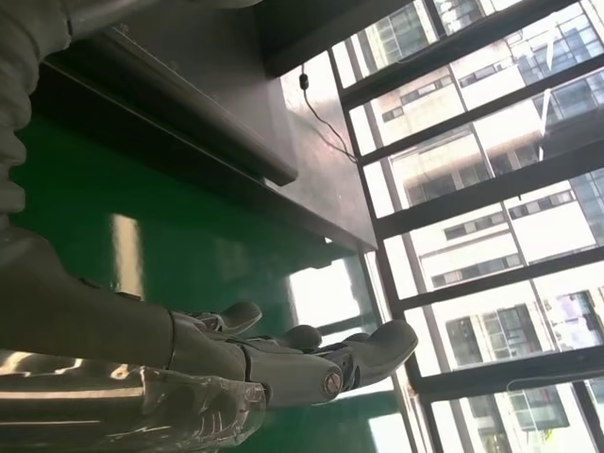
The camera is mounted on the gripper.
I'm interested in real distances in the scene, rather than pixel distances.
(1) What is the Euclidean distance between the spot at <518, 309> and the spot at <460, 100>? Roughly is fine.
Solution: Approximately 134cm.
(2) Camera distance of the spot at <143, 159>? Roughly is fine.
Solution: It's roughly 37cm from the lens.
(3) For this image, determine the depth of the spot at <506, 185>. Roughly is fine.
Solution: I'd estimate 242cm.
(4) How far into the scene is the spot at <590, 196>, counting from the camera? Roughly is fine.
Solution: 225cm from the camera.
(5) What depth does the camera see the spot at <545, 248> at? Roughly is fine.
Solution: Looks like 230cm.
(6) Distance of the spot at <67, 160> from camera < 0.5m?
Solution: yes
